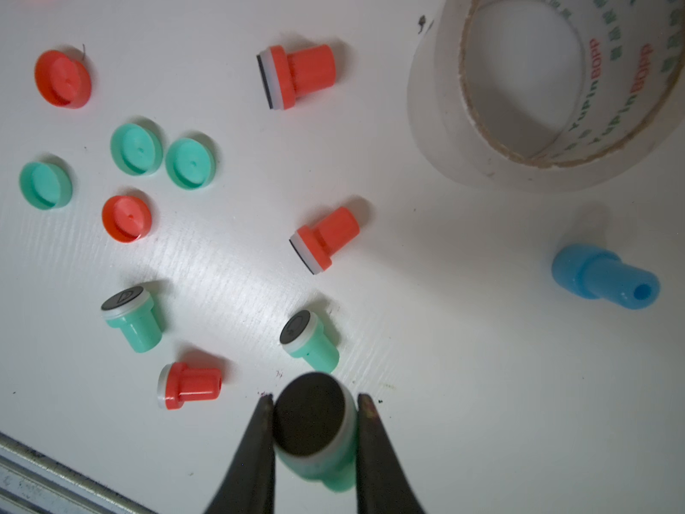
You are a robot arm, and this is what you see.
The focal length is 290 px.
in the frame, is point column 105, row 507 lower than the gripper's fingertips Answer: yes
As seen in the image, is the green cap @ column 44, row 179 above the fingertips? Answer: yes
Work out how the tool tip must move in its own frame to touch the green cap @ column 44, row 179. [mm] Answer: 165 to the left; 47 up; 109 forward
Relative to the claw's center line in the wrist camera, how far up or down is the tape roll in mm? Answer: 103 up
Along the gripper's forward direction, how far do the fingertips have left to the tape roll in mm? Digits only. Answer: 74
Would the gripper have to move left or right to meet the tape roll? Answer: right
